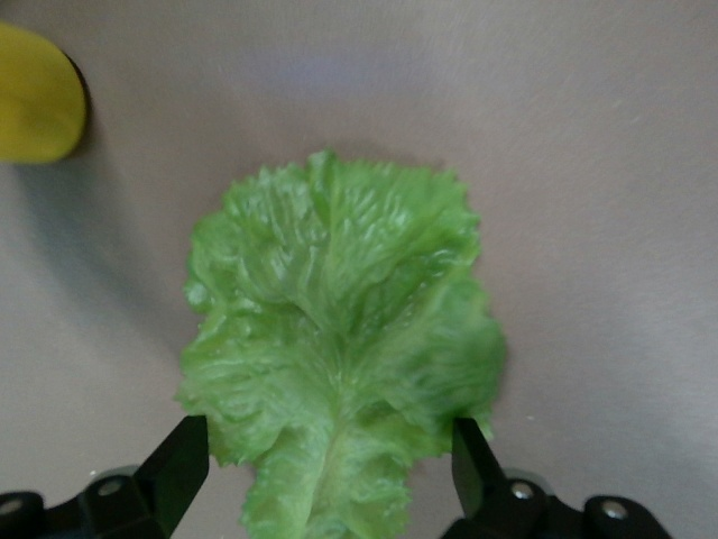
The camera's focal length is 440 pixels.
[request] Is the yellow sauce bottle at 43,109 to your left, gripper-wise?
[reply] yes
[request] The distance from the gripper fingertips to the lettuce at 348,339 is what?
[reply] 4.0 centimeters
